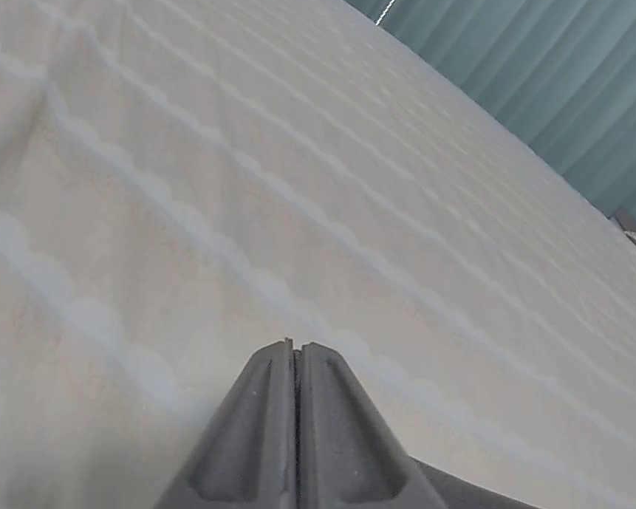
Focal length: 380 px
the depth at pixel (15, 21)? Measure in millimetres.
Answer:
197
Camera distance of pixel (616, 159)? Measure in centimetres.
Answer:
133.3
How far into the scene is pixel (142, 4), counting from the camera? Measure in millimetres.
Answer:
309
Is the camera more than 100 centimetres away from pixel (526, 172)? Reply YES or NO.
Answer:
NO.
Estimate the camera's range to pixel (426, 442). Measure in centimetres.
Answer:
20.8
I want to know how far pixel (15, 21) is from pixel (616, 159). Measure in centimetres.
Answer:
186.6
